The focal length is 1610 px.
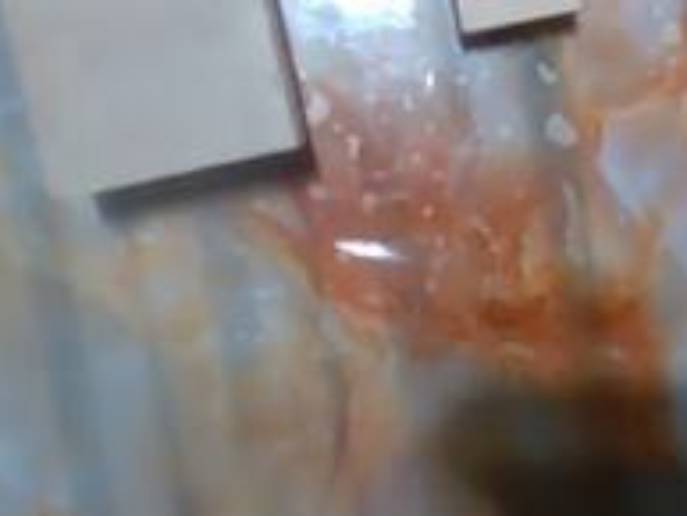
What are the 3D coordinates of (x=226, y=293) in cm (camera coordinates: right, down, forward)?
(-3.1, 0.9, 42.4)

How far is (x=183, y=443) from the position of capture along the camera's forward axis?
428 millimetres

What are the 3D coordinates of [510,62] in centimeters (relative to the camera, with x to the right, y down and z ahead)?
(4.3, -5.1, 41.7)

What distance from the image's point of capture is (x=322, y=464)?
1.402 feet

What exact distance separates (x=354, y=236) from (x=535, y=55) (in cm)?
6.7

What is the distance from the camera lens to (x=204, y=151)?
1.181 feet

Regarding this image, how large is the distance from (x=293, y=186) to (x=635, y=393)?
0.347ft

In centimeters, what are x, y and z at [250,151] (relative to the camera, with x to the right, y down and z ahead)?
(-2.1, -2.4, 36.0)

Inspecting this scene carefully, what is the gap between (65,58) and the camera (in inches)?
14.13

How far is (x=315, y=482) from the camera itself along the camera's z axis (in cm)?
42.8

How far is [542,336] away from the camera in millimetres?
423

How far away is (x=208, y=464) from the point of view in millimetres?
428

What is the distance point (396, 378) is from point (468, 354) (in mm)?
20

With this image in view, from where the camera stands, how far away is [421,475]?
42.7 cm

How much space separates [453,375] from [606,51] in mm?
94

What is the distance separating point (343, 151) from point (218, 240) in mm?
40

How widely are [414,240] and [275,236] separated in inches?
1.43

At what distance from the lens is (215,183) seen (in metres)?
0.42
